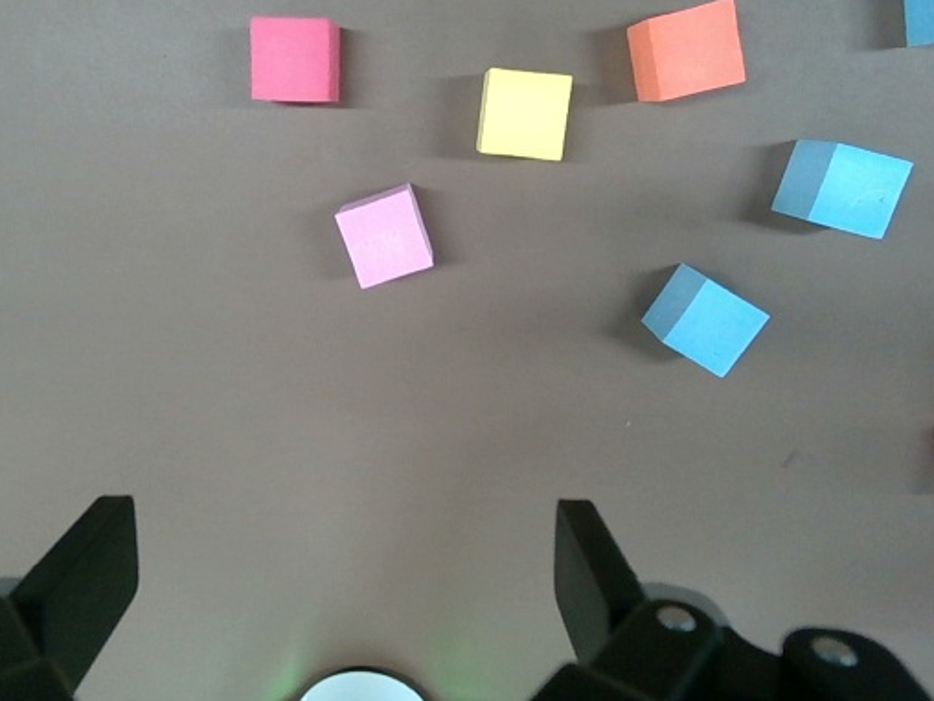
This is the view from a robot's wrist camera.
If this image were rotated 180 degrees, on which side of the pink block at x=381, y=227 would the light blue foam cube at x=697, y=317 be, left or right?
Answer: left
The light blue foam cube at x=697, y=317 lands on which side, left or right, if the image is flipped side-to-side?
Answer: left
